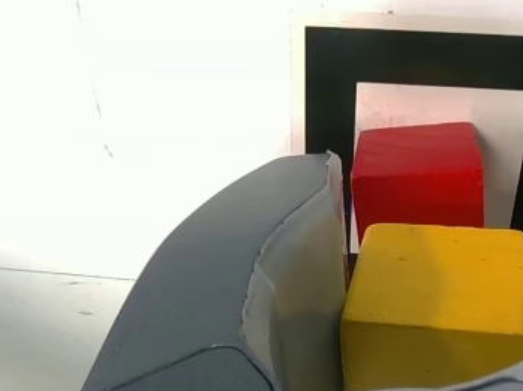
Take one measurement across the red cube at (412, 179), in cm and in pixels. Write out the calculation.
Real size ≈ 4.0 cm
Edges: (352, 186), (485, 171)
Apparent size = √((485 - 352)² + (186 - 171)²) = 134 px
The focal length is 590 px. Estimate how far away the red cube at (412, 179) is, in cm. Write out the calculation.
Distance = focal length × real size / apparent size = 590 × 4.0 / 134 = 17.6 cm
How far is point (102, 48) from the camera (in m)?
0.204
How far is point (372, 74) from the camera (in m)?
0.200
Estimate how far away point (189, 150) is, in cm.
22.0
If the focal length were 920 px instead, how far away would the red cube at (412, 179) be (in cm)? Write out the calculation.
Distance = focal length × real size / apparent size = 920 × 4.0 / 134 = 27.5 cm
